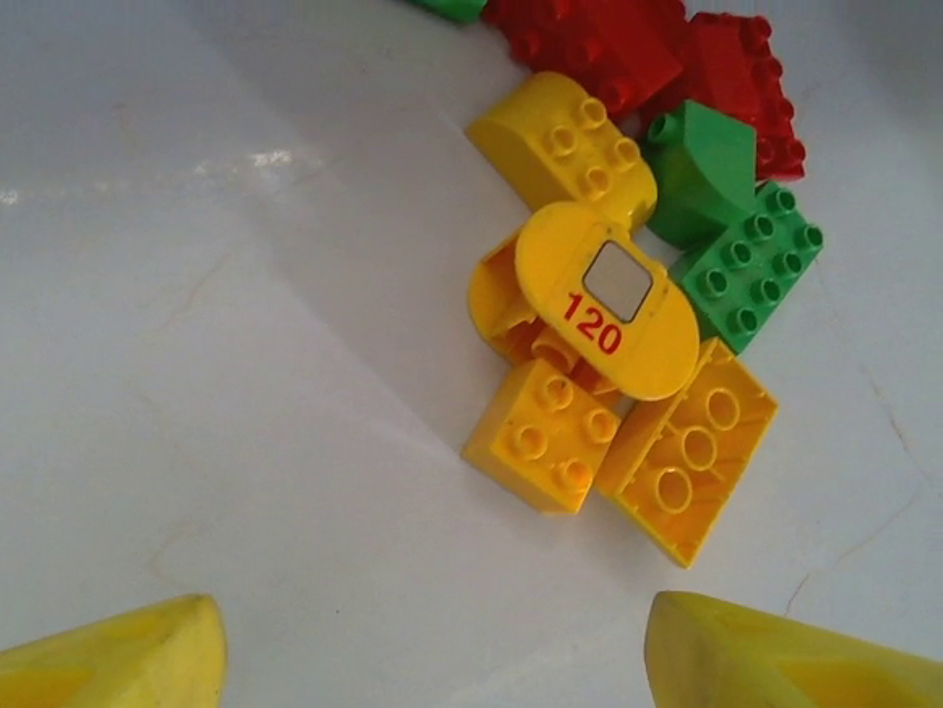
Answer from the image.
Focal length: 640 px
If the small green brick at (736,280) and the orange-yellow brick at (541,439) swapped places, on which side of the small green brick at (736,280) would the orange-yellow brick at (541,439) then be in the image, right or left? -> Right.
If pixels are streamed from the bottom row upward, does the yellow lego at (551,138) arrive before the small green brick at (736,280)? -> No.
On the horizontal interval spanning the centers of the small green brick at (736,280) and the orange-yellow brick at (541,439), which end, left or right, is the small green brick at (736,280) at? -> Right.
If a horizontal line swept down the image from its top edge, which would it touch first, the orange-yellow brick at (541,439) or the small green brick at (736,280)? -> The small green brick.
